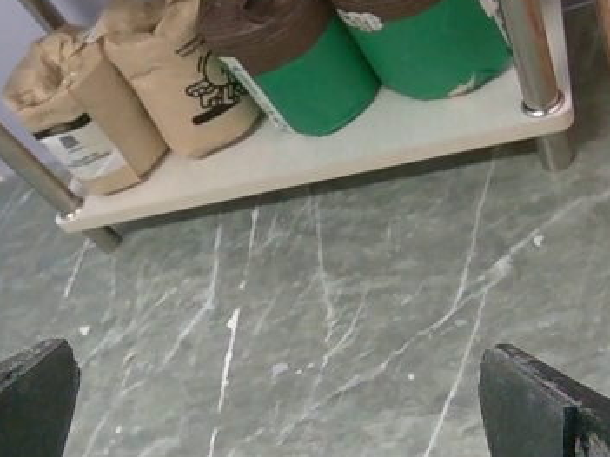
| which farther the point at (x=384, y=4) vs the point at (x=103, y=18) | the point at (x=103, y=18) |
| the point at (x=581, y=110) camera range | 22.6 inches |
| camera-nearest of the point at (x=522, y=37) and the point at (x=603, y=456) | the point at (x=603, y=456) |
